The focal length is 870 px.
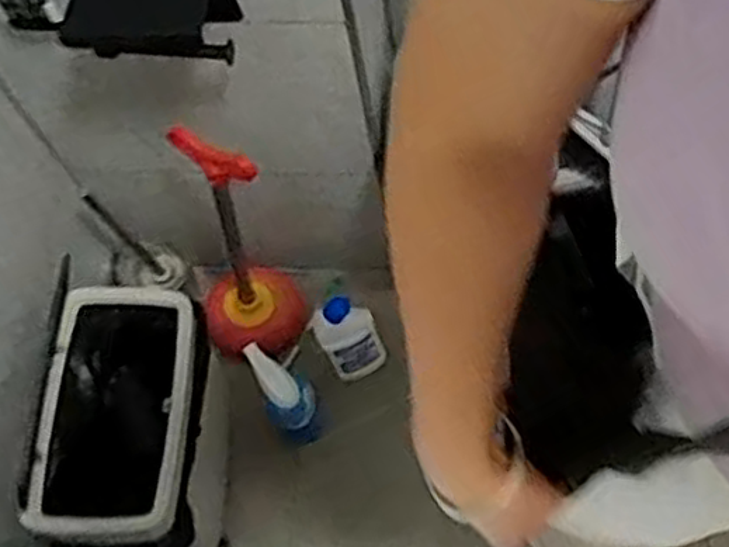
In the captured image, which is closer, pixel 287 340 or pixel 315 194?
pixel 315 194

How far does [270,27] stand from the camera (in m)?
0.967

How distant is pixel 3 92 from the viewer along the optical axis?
1.083 metres

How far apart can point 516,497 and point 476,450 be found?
0.124 feet

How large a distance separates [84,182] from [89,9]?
0.355 meters

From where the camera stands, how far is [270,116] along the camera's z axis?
42.91 inches

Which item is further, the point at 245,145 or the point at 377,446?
the point at 377,446

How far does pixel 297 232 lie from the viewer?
1447mm

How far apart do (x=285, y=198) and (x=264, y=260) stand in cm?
12.2

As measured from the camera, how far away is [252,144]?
3.691 feet

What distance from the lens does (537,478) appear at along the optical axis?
0.491 m

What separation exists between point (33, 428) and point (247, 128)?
43.5cm

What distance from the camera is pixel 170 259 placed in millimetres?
1445

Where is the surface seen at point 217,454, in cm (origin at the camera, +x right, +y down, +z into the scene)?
(-21.7, 27.3, 135.7)

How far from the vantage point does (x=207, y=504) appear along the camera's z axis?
1.339 m

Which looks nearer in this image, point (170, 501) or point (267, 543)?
point (170, 501)

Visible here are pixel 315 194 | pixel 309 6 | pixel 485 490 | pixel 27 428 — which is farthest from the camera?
pixel 315 194

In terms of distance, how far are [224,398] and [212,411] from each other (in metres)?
0.025

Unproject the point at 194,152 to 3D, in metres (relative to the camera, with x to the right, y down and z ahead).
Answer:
(-0.193, -0.141, 1.032)

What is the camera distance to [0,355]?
3.463 ft

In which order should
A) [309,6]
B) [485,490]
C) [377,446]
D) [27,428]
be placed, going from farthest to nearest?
[377,446] → [27,428] → [309,6] → [485,490]

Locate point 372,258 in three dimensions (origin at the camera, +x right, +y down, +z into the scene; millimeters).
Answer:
(19, -28, 1530)

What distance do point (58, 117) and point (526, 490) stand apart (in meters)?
0.840
